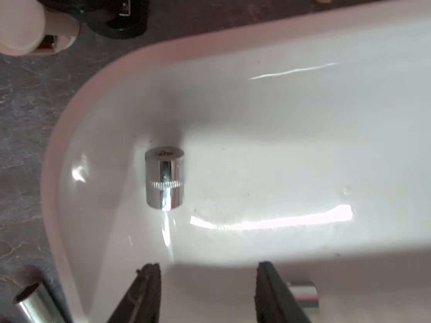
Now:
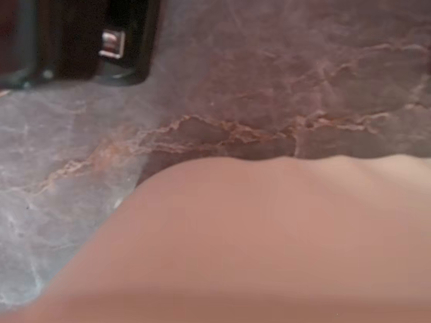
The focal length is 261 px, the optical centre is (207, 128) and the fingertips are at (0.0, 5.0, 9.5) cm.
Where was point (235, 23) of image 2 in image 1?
out of view
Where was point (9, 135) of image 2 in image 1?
[57, 84]
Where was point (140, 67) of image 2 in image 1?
[141, 22]
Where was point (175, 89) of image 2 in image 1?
[163, 35]
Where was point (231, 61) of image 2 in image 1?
[196, 12]
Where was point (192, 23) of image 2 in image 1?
out of view
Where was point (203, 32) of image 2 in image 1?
out of view
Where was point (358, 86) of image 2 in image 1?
[275, 17]
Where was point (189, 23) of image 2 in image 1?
out of view
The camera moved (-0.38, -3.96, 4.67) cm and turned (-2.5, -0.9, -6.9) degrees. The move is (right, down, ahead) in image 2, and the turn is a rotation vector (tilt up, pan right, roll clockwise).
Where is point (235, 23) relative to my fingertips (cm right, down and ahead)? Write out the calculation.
Match in image 1: out of view, so can't triangulate
Depth by eye ≈ 7.5 cm
Right of the camera ≈ 0.8 cm
Down from the camera ≈ -2.8 cm
Offset = (right, down, depth) − fingertips = (0.8, -2.8, 7.5) − (0.0, 5.0, 9.5) = (0.8, -7.8, -2.0) cm
Is that point where the fingertips would close? no
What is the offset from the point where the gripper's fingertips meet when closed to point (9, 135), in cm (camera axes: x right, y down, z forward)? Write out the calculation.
Match in image 1: (57, 84)
Lens distortion: small
With the camera's turn undone = (57, 84) rotated by (2.5, 0.9, 6.9) degrees = (68, 55)
Parallax in y = 55 − 135 = -80 px
Pixels from centre = 55 − 128 = -73 px
Depth = (focal length × move down − pixels from centre × move ahead) / parallax = (261 × (-3.96) − (-73) × 4.67) / (-80) = (-1033.56 − (-340.91)) / (-80) = -692.65 / (-80) = 8.7 cm
Right of the camera = (x − centre x) × depth / focal length = (9 − 207) × 8.7 / 261 = -6.6 cm
Down from the camera = (y − centre y) × depth / focal length = (135 − 128) × 8.7 / 261 = 0.2 cm
Offset = (right, down, depth) − fingertips = (-6.6, 0.2, 8.7) − (0.0, 5.0, 9.5) = (-6.6, -4.8, -0.8) cm
Is that point where the fingertips would close? no
